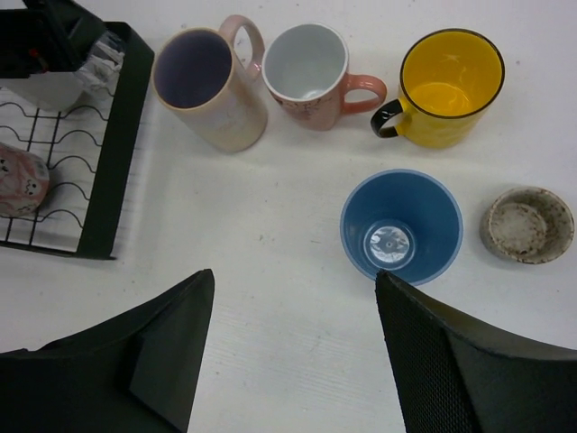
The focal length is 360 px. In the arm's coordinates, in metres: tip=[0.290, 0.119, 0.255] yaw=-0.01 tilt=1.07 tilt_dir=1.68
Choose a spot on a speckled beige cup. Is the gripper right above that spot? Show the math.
Speckled beige cup: pixel (527, 227)
Going straight down, the gripper lands at: (341, 278)
Gap right in the image ≈ 0.188 m
Gap up in the image ≈ 0.049 m
Image right, in the arm's axes = (cos(yaw), sin(yaw)) = (cos(-0.01), sin(-0.01)) = (1.000, -0.010)
Image up, in the arm's axes = (-sin(yaw), cos(yaw)) = (0.010, 1.000)
Move = gap right * image right + gap up * image up = 0.188 * (1.000, -0.010) + 0.049 * (0.010, 1.000) = (0.188, 0.047) m
Goal = tip + move = (0.290, 0.119) + (0.188, 0.047) = (0.478, 0.166) m
Length of the move = sqrt(0.188^2 + 0.047^2) = 0.194 m
Lined up (within 0.02 m)? 0.194 >= 0.02, so no
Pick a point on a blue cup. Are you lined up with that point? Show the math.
Blue cup: pixel (401, 220)
Going straight down, the gripper lands at: (341, 278)
Gap right in the image ≈ 0.064 m
Gap up in the image ≈ 0.059 m
Image right, in the arm's axes = (cos(yaw), sin(yaw)) = (cos(-0.01), sin(-0.01)) = (1.000, -0.010)
Image up, in the arm's axes = (-sin(yaw), cos(yaw)) = (0.010, 1.000)
Move = gap right * image right + gap up * image up = 0.064 * (1.000, -0.010) + 0.059 * (0.010, 1.000) = (0.065, 0.058) m
Goal = tip + move = (0.290, 0.119) + (0.065, 0.058) = (0.355, 0.177) m
Length of the move = sqrt(0.065^2 + 0.058^2) = 0.087 m
Lined up (within 0.02 m)? 0.087 >= 0.02, so no
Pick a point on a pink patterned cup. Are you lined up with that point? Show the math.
Pink patterned cup: pixel (307, 77)
Going straight down, the gripper lands at: (341, 278)
Gap right in the image ≈ -0.029 m
Gap up in the image ≈ 0.219 m
Image right, in the arm's axes = (cos(yaw), sin(yaw)) = (cos(-0.01), sin(-0.01)) = (1.000, -0.010)
Image up, in the arm's axes = (-sin(yaw), cos(yaw)) = (0.010, 1.000)
Move = gap right * image right + gap up * image up = -0.029 * (1.000, -0.010) + 0.219 * (0.010, 1.000) = (-0.027, 0.219) m
Goal = tip + move = (0.290, 0.119) + (-0.027, 0.219) = (0.263, 0.338) m
Length of the move = sqrt((-0.027)^2 + 0.219^2) = 0.221 m
Lined up (within 0.02 m)? 0.221 >= 0.02, so no
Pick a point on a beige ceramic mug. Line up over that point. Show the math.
Beige ceramic mug: pixel (201, 80)
Going straight down, the gripper lands at: (341, 278)
Gap right in the image ≈ -0.128 m
Gap up in the image ≈ 0.195 m
Image right, in the arm's axes = (cos(yaw), sin(yaw)) = (cos(-0.01), sin(-0.01)) = (1.000, -0.010)
Image up, in the arm's axes = (-sin(yaw), cos(yaw)) = (0.010, 1.000)
Move = gap right * image right + gap up * image up = -0.128 * (1.000, -0.010) + 0.195 * (0.010, 1.000) = (-0.126, 0.196) m
Goal = tip + move = (0.290, 0.119) + (-0.126, 0.196) = (0.164, 0.315) m
Length of the move = sqrt((-0.126)^2 + 0.196^2) = 0.233 m
Lined up already (within 0.02 m)? 0.233 >= 0.02, so no
